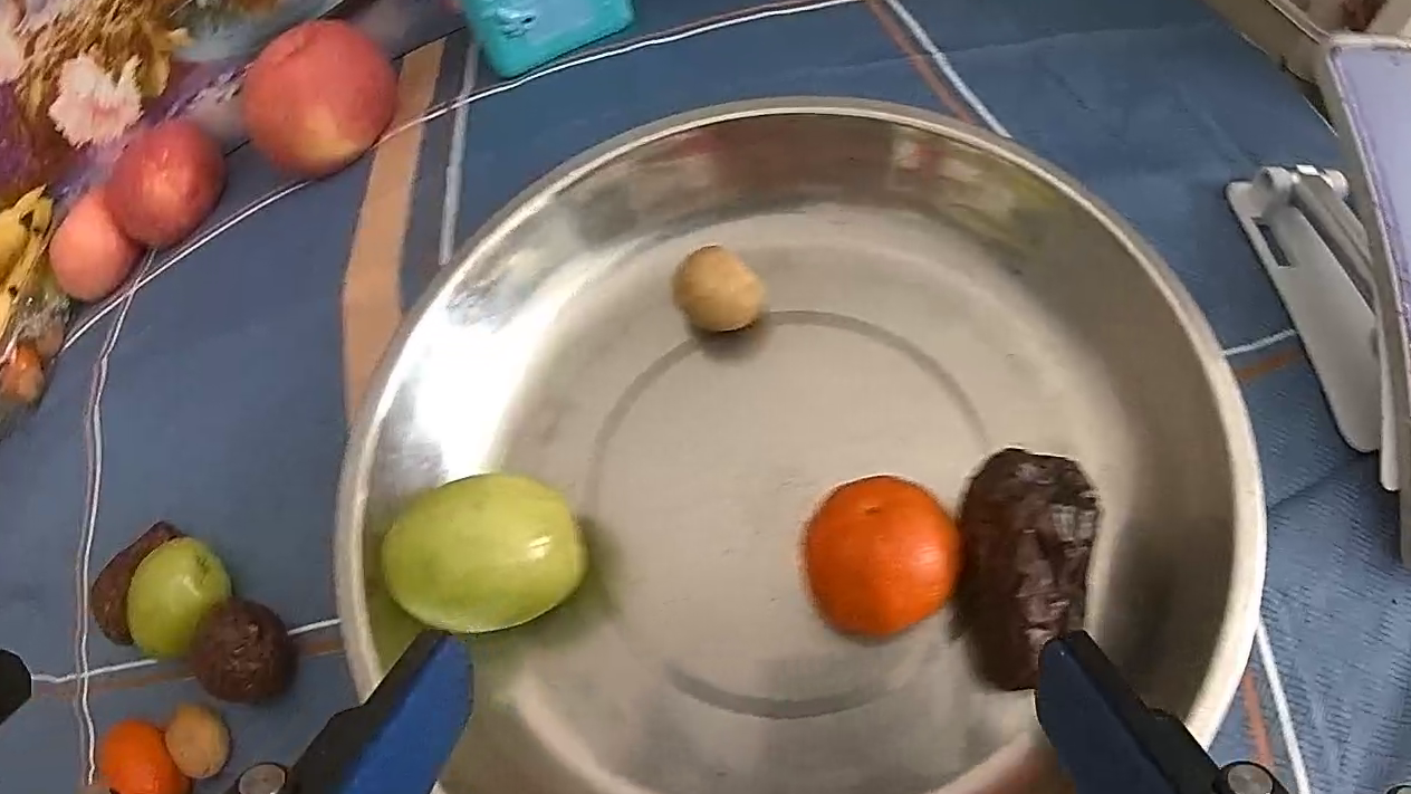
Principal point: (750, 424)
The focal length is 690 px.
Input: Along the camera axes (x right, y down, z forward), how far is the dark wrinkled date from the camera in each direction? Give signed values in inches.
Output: [2.3, 1.0, 5.2]
